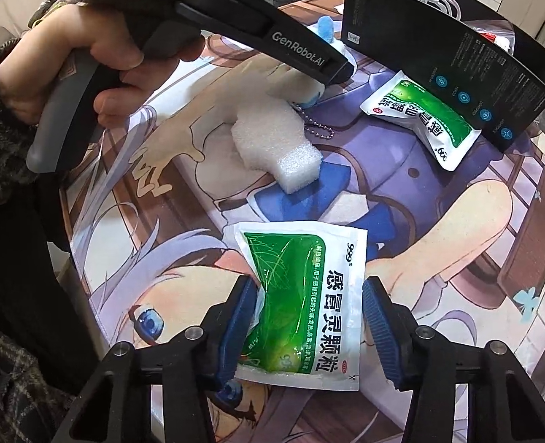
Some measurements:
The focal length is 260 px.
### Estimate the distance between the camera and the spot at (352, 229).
133mm.

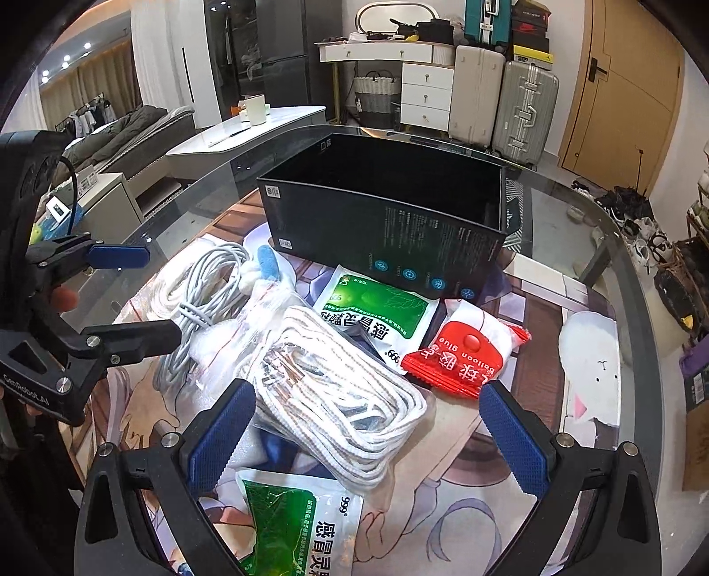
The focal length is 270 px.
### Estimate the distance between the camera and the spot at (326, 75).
1543mm.

